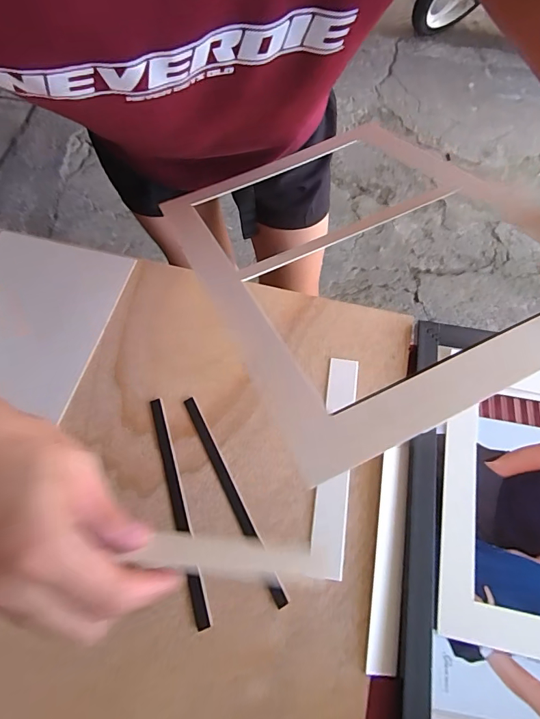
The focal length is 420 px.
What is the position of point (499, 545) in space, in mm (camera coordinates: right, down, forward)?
(178, 141, 333)

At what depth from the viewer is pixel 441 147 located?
1540mm

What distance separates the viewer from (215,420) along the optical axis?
0.376 m

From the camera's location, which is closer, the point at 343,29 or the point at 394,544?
the point at 343,29

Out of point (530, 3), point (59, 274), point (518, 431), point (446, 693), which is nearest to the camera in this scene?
point (530, 3)

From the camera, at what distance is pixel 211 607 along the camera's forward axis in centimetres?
32.7

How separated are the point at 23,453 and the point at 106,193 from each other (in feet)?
4.897

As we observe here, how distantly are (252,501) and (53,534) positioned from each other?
173mm

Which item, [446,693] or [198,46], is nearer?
[198,46]

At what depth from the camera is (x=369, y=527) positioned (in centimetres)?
34.0

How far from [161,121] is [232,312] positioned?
6.78 inches

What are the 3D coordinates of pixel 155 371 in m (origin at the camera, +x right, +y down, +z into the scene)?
(-0.103, 0.008, 0.394)

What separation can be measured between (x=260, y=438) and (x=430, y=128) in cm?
168.7

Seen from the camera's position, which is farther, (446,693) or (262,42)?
(446,693)

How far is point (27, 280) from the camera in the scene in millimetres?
398

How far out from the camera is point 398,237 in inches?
52.00

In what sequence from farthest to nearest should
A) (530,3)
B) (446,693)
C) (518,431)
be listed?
(518,431) > (446,693) > (530,3)

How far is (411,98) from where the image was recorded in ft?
5.253

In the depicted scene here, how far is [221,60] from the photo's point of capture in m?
0.270

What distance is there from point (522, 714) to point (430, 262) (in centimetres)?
119.8

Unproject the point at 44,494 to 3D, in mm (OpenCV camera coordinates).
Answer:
(-104, 61, 210)

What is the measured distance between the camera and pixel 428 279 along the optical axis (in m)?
1.269

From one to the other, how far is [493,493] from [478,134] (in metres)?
1.682
